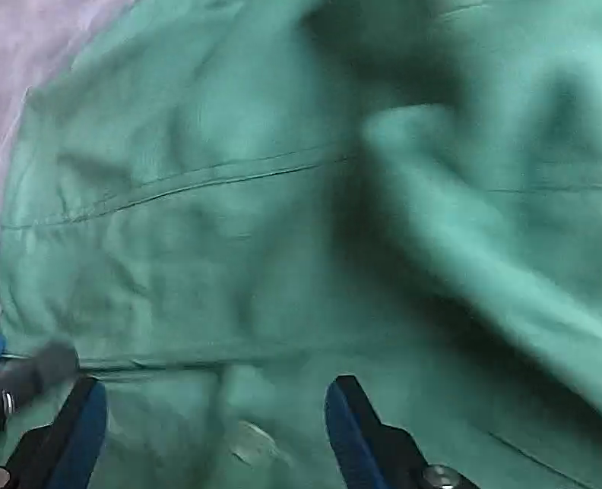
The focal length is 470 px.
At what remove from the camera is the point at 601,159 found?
115 millimetres

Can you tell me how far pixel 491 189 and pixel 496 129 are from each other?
1.8cm

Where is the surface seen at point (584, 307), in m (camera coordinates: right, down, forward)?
(0.083, 0.016, 0.116)

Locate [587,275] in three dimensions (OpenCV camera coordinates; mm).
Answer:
(83, 7, 117)

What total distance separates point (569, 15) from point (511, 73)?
31 mm

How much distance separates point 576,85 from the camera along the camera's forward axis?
0.384ft

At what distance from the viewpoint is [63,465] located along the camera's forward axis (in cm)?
7.4

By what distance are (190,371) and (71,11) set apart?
1.241 feet

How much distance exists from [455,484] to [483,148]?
0.097 m

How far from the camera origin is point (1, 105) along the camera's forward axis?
36.6cm

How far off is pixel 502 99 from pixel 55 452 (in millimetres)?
149

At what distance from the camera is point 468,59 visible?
0.137 m

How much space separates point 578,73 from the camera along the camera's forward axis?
116 mm

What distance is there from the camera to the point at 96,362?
0.765 ft

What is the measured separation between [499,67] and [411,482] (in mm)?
118

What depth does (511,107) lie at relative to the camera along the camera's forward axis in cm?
12.9

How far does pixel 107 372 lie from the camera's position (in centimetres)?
22.9

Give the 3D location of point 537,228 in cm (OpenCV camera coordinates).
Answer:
(7.1, -0.5, 12.8)
